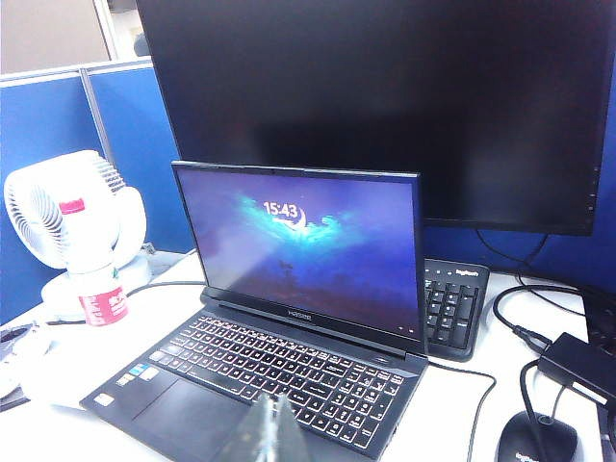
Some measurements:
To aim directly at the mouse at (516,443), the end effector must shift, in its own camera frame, down.
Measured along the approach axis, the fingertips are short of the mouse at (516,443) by 17.9 cm.
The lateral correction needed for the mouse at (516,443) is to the right.
